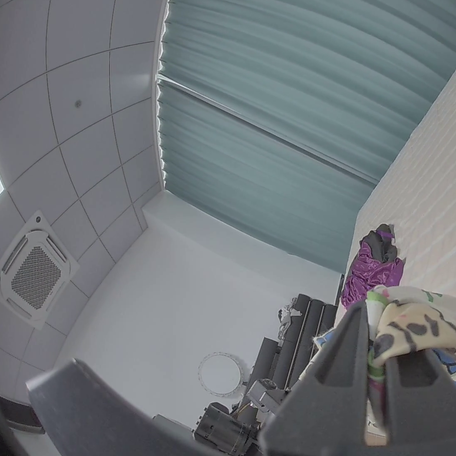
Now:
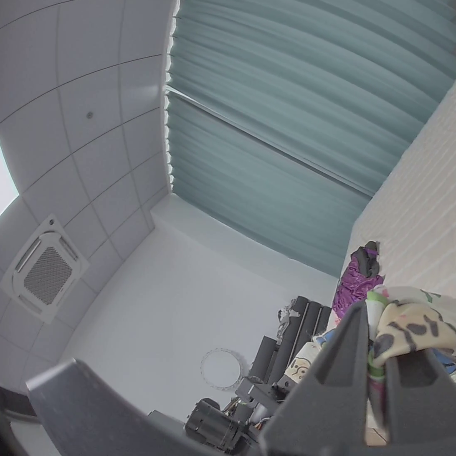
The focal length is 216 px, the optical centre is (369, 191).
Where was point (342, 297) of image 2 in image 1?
[353, 288]
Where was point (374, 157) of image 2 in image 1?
[379, 141]
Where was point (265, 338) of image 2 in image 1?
[265, 340]
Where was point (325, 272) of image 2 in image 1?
[329, 267]
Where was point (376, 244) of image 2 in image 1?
[390, 227]
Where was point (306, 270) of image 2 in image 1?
[308, 267]
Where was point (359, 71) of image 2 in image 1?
[363, 49]
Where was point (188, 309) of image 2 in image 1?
[184, 311]
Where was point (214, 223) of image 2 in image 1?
[210, 220]
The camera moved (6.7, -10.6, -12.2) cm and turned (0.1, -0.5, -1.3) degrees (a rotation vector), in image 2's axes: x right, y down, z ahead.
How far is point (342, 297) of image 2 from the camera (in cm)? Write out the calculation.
Match in image 1: (353, 288)
Lens distortion: too large to triangulate
Depth by eye ≈ 100.3 cm
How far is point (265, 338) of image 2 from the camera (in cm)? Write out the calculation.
Match in image 1: (265, 340)
Lens distortion: too large to triangulate
Depth by eye ≈ 198.6 cm
